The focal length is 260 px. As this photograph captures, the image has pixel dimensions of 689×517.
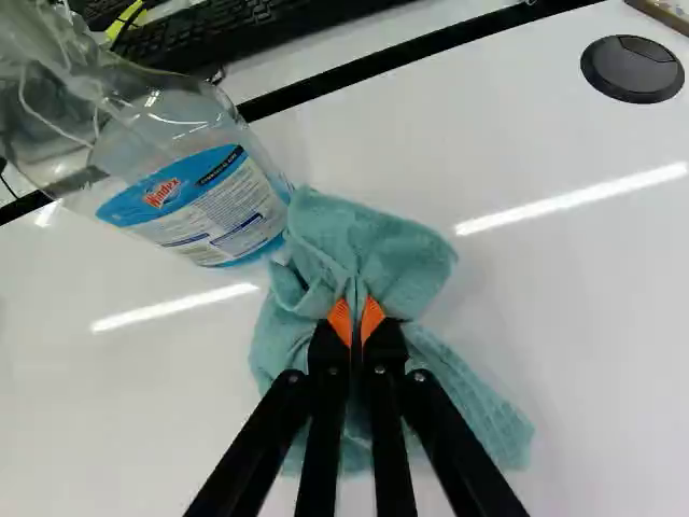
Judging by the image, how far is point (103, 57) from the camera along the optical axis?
110mm

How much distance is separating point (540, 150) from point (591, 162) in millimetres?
40

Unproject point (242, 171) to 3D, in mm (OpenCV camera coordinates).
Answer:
(-70, -60, 160)

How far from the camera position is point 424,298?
0.552ft

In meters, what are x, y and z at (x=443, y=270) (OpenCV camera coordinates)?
(0.058, 0.002, 0.168)

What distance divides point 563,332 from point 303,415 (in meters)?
0.186

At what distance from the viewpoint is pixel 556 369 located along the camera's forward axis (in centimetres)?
17.6

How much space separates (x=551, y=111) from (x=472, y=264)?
6.62 inches

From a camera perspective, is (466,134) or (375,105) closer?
(466,134)

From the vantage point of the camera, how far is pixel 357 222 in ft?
0.564

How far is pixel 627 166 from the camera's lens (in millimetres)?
206

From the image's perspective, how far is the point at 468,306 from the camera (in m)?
0.199

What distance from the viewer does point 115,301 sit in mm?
258

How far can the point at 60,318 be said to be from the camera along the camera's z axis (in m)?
0.265

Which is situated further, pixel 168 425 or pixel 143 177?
pixel 168 425

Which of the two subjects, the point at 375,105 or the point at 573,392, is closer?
the point at 573,392

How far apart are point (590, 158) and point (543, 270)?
112 mm

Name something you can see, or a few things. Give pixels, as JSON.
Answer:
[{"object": "clear plastic spray bottle", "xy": [205, 205]}, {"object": "round black cable cap", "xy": [632, 67]}]
